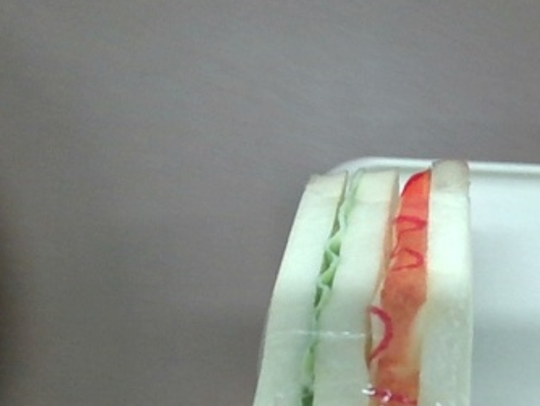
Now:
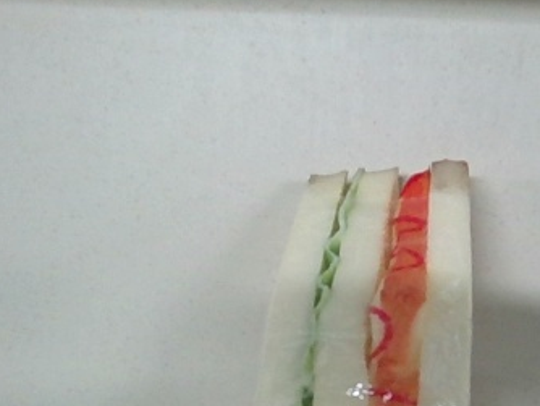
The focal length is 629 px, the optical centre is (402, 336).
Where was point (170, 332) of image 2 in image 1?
out of view
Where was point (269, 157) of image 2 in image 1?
out of view
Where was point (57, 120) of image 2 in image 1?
[490, 260]
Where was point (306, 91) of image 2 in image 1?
out of view
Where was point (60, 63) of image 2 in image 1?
[497, 223]
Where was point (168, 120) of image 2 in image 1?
out of view
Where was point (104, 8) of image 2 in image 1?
[532, 188]
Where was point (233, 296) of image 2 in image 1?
out of view
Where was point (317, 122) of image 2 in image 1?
out of view
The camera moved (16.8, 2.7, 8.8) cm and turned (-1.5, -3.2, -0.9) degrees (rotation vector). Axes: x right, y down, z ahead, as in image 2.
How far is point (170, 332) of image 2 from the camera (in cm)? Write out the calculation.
Same point in image 1: out of view, so can't triangulate
Depth by eye ≈ 21.4 cm
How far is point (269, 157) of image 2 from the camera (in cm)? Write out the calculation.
Same point in image 1: out of view, so can't triangulate
Depth by eye ≈ 20.1 cm
